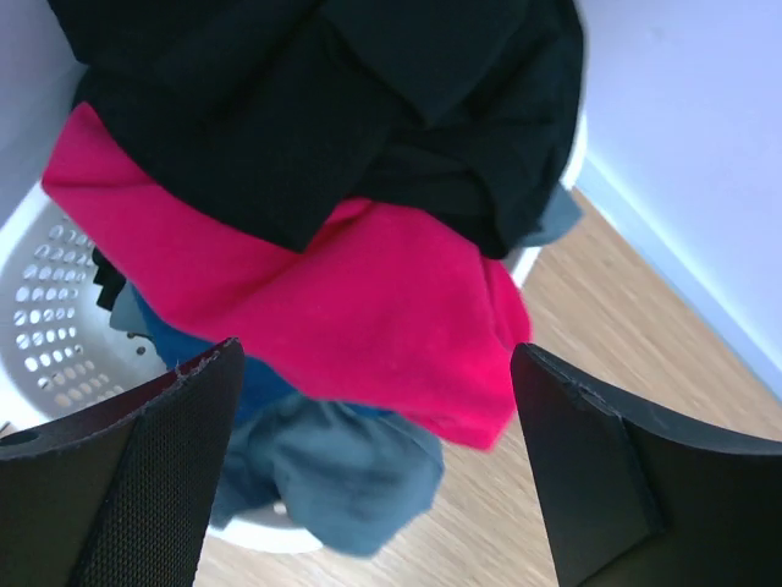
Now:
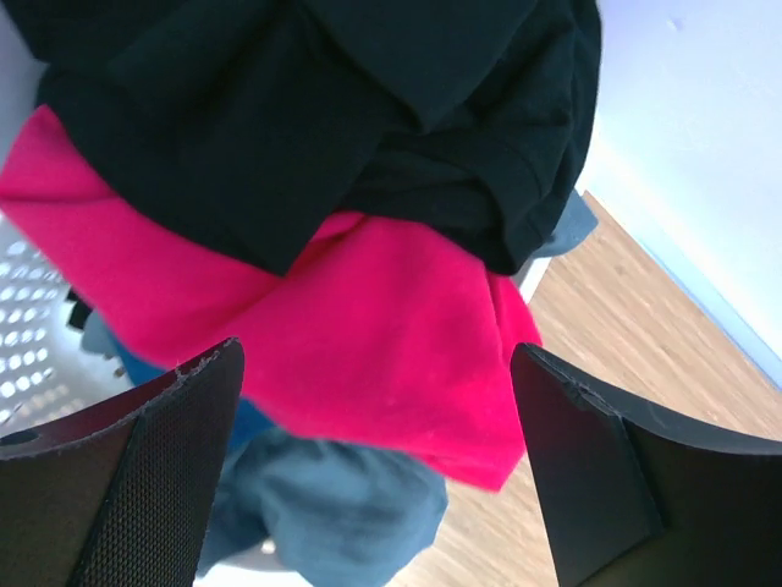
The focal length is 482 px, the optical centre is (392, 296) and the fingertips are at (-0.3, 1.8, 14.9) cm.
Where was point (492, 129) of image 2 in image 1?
[485, 127]
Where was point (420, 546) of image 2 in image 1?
[419, 509]
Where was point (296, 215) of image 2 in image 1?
[313, 199]
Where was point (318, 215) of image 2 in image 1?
[332, 200]
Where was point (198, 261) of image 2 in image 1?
[223, 239]
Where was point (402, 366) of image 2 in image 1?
[405, 336]
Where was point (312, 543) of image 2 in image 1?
[320, 502]
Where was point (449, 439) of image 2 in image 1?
[445, 402]
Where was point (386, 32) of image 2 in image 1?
[392, 38]
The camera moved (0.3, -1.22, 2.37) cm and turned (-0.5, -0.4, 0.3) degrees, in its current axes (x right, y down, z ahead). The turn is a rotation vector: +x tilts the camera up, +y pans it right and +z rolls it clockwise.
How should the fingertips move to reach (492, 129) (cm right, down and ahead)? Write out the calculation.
Match in image 1: (485, 127)
Lens distortion: small
Corrected for the turn = (485, 127) rotated by (0.5, 0.4, -0.3) degrees = (488, 122)
Parallax in y = 122 - 129 = -7 px, too small to triangulate
Depth ~ 19.1 cm
Right of the camera = (x - centre x) * depth / focal length = (492 - 392) * 19.1 / 482 = 4.0 cm
Down from the camera = (y - centre y) * depth / focal length = (129 - 296) * 19.1 / 482 = -6.6 cm
Offset = (right, down, depth) - fingertips = (4.0, -6.6, 19.1) - (-0.3, 1.8, 14.9) = (4.3, -8.4, 4.2) cm
Between the fingers? no
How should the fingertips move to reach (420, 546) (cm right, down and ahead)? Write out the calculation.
Match in image 1: (419, 509)
Lens distortion: small
Corrected for the turn = (419, 509) rotated by (0.5, 0.4, -0.3) degrees = (423, 504)
Parallax in y = 504 - 546 = -42 px
Pixels from centre = 504 - 296 = 208 px
Depth = (focal length * move down - pixels from centre * move ahead) / parallax = (482 * (-1.22) - 208 * 2.37) / (-42) = (-588.04 - 492.96) / (-42) = -1081 / (-42) = 25.7 cm
Right of the camera ~ 1.6 cm
Down from the camera ~ 13.5 cm
Offset = (right, down, depth) - fingertips = (1.6, 13.5, 25.7) - (-0.3, 1.8, 14.9) = (1.9, 11.7, 10.8) cm
Between the fingers? no
